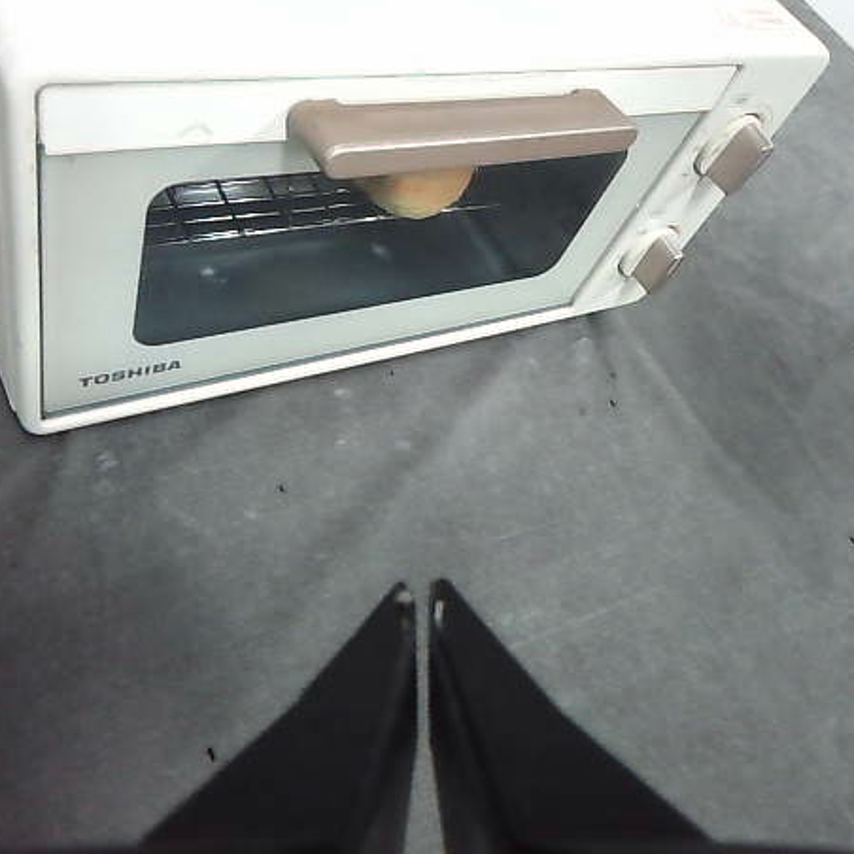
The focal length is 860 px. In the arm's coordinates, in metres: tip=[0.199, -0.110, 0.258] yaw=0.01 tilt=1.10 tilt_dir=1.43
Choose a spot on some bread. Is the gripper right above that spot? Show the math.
Bread: pixel (426, 191)
Where the gripper would land: below the image
Gap right in the image ≈ 0.032 m
Gap up in the image ≈ 0.251 m
Image right, in the arm's axes = (cos(yaw), sin(yaw)) = (cos(0.01), sin(0.01)) = (1.000, 0.010)
Image up, in the arm's axes = (-sin(yaw), cos(yaw)) = (-0.010, 1.000)
Move = gap right * image right + gap up * image up = 0.032 * (1.000, 0.010) + 0.251 * (-0.010, 1.000) = (0.029, 0.251) m
New position = tip + move = (0.199, -0.110) + (0.029, 0.251) = (0.228, 0.141) m
Distance to move = sqrt(0.029^2 + 0.251^2) = 0.253 m
Lined up (within 0.02 m)? 0.253 >= 0.02, so no
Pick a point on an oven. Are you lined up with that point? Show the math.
Oven: pixel (89, 269)
Where the gripper would land: below the image
Gap right in the image ≈ -0.088 m
Gap up in the image ≈ 0.162 m
Image right, in the arm's axes = (cos(yaw), sin(yaw)) = (cos(0.01), sin(0.01)) = (1.000, 0.010)
Image up, in the arm's axes = (-sin(yaw), cos(yaw)) = (-0.010, 1.000)
Move = gap right * image right + gap up * image up = -0.088 * (1.000, 0.010) + 0.162 * (-0.010, 1.000) = (-0.090, 0.161) m
New position = tip + move = (0.199, -0.110) + (-0.090, 0.161) = (0.109, 0.051) m
Distance to move = sqrt((-0.090)^2 + 0.161^2) = 0.184 m
Lined up (within 0.02 m)? 0.184 >= 0.02, so no
